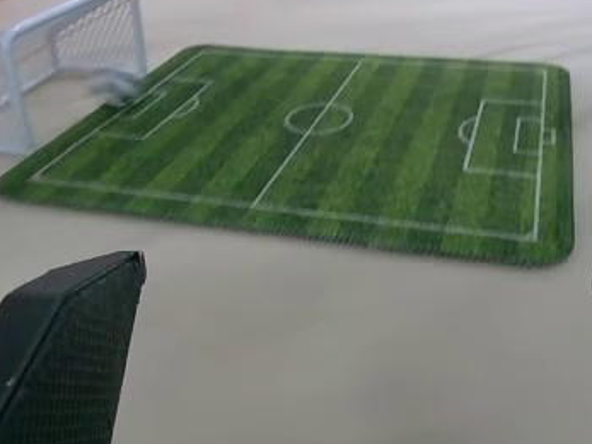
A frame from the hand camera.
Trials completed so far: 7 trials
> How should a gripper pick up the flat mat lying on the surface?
It should pinch the mat gently at an edge or corner and lift slowly.
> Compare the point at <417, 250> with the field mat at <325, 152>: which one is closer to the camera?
That's the point at <417, 250>.
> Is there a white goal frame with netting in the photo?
Yes, there is.
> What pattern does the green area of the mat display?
It displays alternating lighter and darker green stripes overlaid with white field lines.
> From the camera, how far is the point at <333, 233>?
Looks like 23.6 centimeters.
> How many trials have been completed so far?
7 trials
